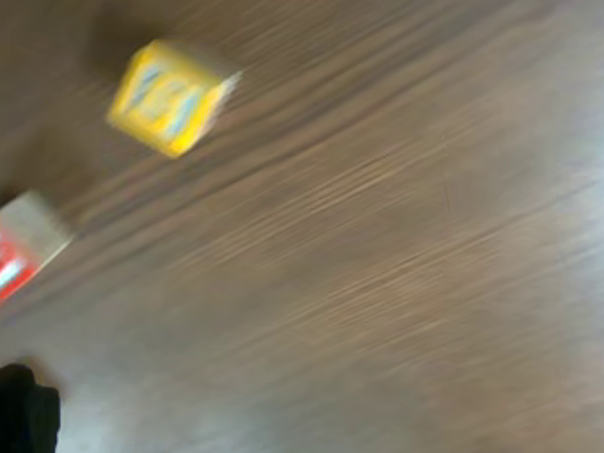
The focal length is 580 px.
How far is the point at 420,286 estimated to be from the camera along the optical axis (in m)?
0.265

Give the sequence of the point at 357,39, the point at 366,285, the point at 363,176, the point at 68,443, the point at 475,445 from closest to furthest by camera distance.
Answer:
the point at 357,39 < the point at 363,176 < the point at 366,285 < the point at 475,445 < the point at 68,443

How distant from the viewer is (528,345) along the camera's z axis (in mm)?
272

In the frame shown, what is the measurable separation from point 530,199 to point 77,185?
199 millimetres

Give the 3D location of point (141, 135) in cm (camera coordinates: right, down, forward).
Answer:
(-6.9, -3.9, 24.8)

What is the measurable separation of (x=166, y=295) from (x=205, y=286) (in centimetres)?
2.1

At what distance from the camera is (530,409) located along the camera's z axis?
28.7 centimetres

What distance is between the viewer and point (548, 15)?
210 millimetres

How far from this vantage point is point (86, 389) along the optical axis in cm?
31.2

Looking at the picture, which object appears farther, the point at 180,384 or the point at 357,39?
the point at 180,384

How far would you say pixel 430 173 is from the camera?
241 millimetres

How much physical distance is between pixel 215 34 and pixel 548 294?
184mm

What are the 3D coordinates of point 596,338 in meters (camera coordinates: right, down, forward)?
(0.137, 0.052, 0.266)

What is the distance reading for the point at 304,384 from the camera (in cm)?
29.6

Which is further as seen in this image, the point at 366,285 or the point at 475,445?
the point at 475,445

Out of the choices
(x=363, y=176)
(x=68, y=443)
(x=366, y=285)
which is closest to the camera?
(x=363, y=176)

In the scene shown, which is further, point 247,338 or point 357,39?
point 247,338

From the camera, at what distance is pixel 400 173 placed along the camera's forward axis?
0.796ft

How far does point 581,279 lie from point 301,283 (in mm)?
126

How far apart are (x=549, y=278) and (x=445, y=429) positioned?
98mm

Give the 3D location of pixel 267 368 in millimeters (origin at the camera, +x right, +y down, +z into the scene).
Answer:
(-17, 70, 294)

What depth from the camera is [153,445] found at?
1.063ft

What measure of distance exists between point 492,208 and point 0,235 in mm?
206
